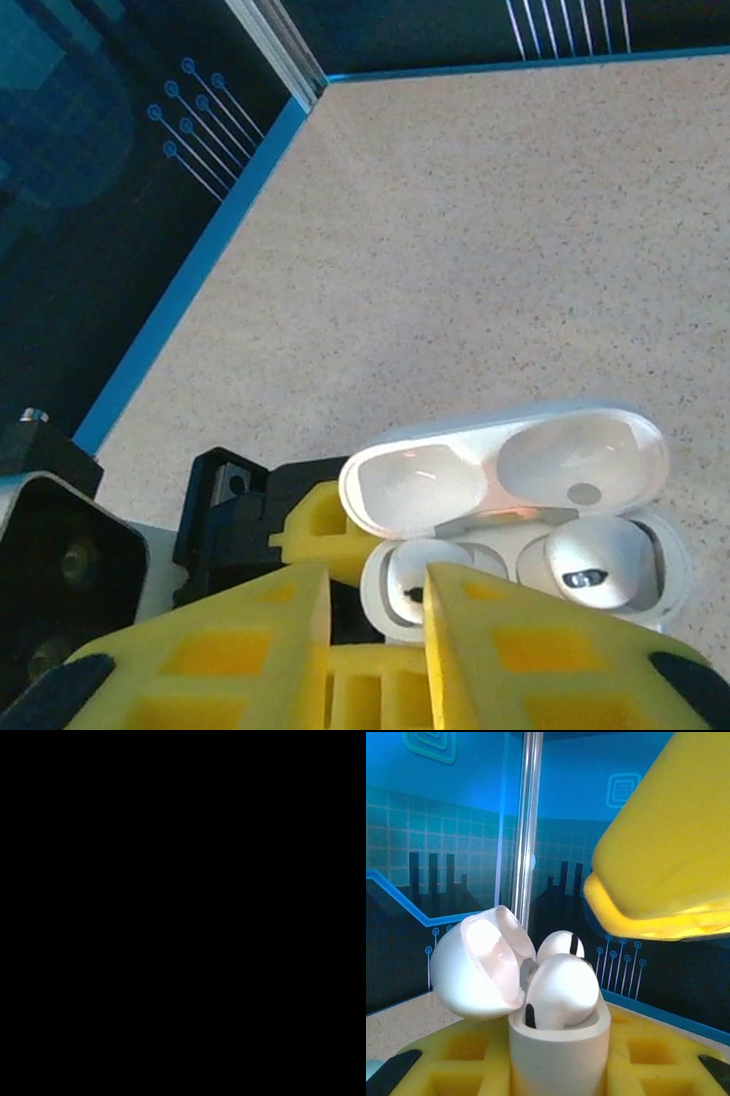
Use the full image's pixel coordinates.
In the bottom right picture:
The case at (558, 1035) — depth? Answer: 5 cm
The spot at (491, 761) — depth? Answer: 69 cm
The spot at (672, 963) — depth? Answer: 64 cm
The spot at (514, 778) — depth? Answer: 75 cm
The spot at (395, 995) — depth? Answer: 61 cm
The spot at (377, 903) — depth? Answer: 54 cm
